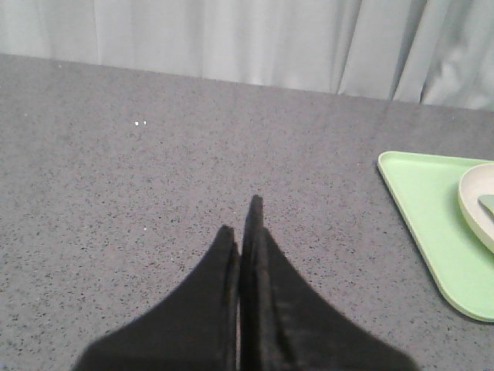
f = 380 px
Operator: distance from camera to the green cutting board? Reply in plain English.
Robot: Close to 512 mm.
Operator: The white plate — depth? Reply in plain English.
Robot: 509 mm.
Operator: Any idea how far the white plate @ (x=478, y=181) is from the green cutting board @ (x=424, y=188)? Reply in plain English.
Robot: I'd say 72 mm.
